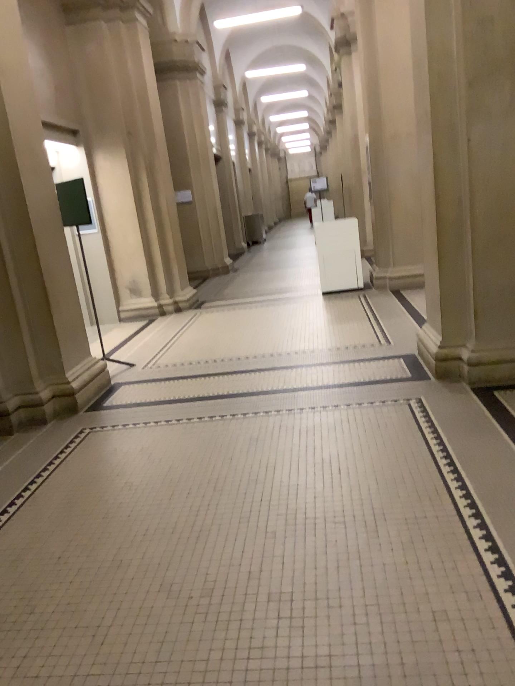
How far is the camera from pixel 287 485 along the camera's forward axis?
289cm

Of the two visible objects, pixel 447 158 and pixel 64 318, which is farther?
pixel 64 318

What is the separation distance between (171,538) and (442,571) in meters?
1.17

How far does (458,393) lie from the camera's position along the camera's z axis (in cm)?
379

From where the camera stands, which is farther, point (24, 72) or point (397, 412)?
point (24, 72)

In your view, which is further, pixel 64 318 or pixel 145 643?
pixel 64 318

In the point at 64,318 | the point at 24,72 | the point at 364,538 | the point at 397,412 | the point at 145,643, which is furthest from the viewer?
the point at 64,318

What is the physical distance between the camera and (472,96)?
3.60 meters

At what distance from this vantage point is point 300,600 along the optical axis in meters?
2.06

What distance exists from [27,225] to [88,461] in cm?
191

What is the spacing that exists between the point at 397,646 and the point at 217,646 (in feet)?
1.93

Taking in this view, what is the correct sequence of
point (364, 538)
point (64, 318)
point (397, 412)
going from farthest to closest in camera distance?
point (64, 318), point (397, 412), point (364, 538)

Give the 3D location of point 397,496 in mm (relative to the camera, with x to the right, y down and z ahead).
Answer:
(647, 724, 2648)

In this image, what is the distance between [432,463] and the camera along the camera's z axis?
289cm

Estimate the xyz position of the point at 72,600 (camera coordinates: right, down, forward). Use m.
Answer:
(-0.73, 1.02, 2.23)

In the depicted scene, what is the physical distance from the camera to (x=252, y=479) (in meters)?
3.00

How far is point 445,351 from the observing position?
4195 mm

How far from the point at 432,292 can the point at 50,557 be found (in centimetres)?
314

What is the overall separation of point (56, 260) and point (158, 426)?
1.66 m

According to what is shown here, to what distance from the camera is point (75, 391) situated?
4.47 metres

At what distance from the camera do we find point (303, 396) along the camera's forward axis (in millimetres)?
4066

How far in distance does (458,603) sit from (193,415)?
241cm

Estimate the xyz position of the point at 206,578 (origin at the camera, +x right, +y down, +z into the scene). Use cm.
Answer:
(-21, 94, 225)
